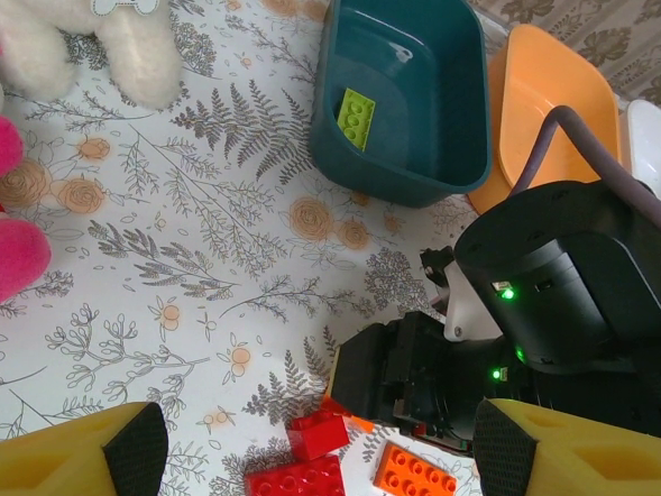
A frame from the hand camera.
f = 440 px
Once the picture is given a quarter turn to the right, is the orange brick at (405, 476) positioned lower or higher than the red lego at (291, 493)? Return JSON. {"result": "lower"}
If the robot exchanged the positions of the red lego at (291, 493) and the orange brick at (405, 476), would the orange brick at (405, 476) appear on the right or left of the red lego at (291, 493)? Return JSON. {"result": "left"}
